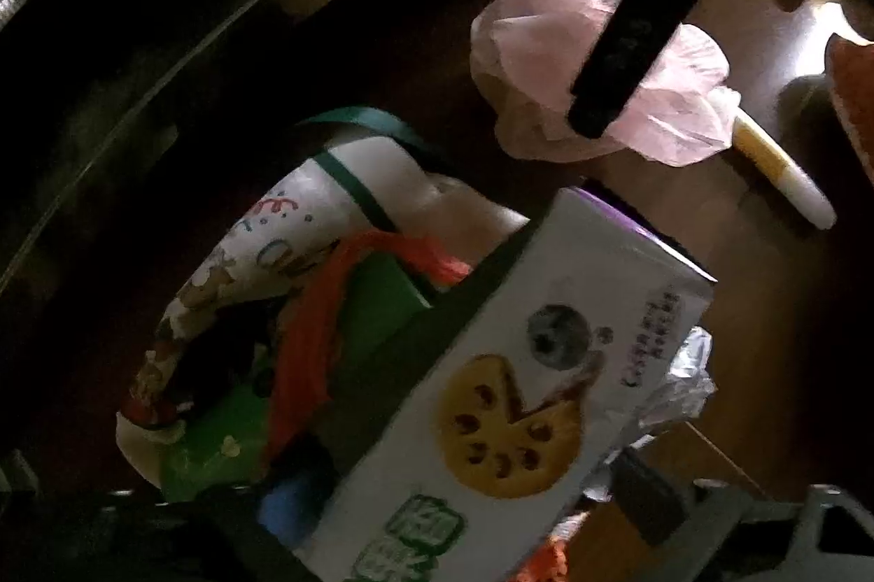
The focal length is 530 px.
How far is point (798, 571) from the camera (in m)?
0.061
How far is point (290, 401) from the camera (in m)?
0.159
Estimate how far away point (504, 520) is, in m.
0.127
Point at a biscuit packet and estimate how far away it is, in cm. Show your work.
Position in the image: (567, 348)
Edge pixels: (430, 368), (587, 475)
Apparent size = sqrt((587 - 430)^2 + (475 - 368)^2) = 190 px
Physical size ≈ 4.9 cm
Distance = focal length * physical size / apparent size = 530 * 4.9 / 190 = 13.7 cm
